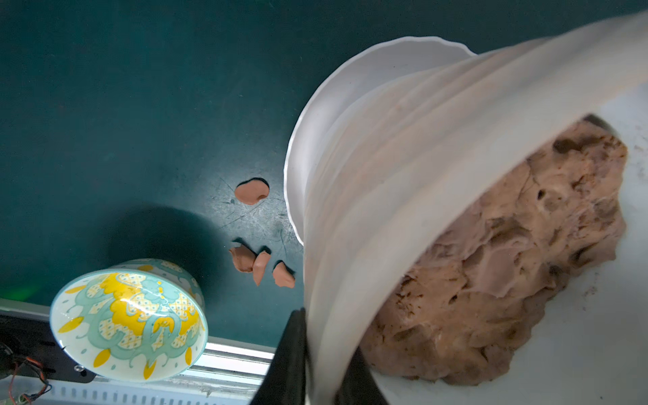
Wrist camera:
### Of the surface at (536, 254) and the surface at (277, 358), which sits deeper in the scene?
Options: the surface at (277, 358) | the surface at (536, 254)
the surface at (536, 254)

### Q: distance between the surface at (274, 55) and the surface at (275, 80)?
17 mm

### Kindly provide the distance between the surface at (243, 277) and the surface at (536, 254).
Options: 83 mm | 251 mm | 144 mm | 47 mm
251 mm

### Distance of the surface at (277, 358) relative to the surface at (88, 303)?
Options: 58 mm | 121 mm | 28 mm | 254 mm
254 mm

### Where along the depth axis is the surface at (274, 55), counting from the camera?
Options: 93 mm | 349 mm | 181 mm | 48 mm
181 mm

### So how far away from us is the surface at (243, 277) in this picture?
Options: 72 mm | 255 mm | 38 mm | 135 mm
255 mm

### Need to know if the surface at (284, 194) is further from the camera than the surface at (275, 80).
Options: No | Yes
Yes

